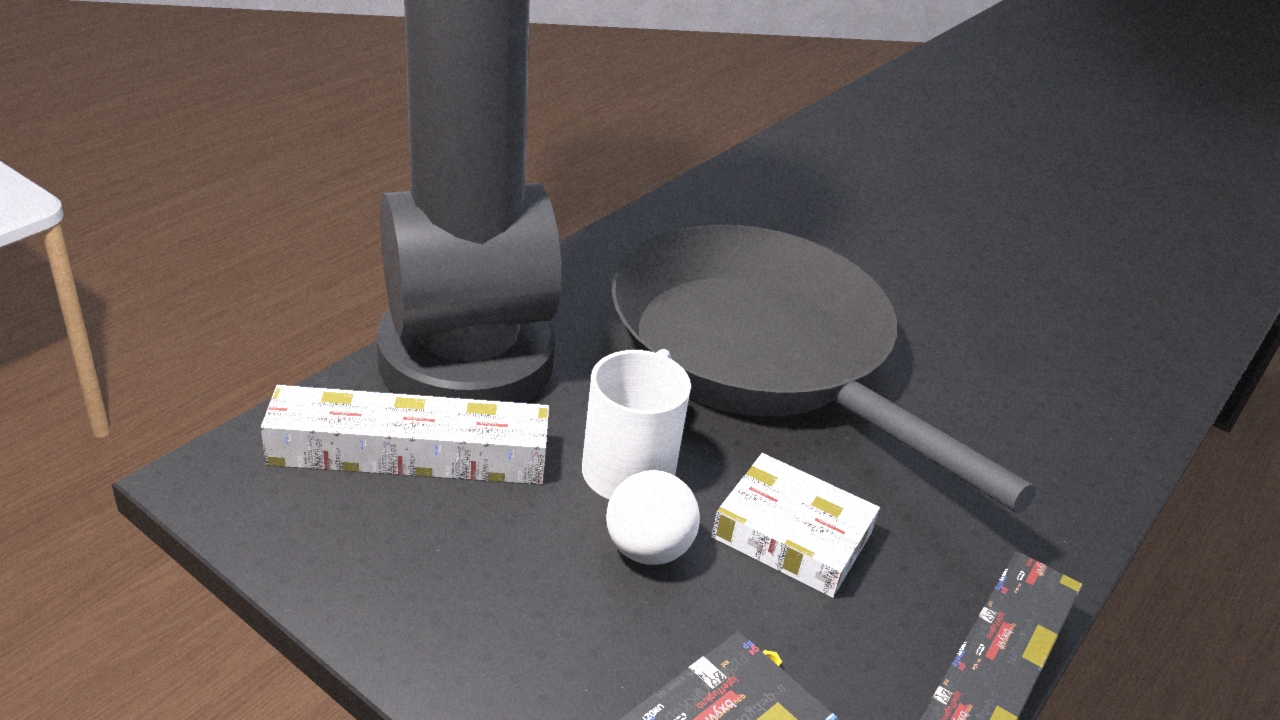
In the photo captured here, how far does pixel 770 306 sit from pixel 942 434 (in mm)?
250

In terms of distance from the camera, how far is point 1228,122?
4.813 feet

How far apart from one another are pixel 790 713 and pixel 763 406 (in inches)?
11.68

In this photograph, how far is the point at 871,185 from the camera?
122.1 cm

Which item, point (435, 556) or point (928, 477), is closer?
point (435, 556)

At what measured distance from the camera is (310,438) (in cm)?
77.7

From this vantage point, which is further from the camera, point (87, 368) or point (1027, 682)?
point (87, 368)

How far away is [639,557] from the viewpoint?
2.403 feet

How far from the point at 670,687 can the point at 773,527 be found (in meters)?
0.165

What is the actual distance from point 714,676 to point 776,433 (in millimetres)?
277

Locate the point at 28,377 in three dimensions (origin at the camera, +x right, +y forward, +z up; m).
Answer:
(-1.129, 2.081, -0.032)

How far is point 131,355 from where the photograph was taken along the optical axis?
2161mm

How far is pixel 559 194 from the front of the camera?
281.9 cm

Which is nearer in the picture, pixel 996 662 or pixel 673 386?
pixel 996 662

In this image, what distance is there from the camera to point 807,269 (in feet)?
3.367

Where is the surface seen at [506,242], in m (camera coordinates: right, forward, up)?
(-0.095, 0.800, 0.083)

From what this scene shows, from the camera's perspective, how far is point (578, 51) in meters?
3.528
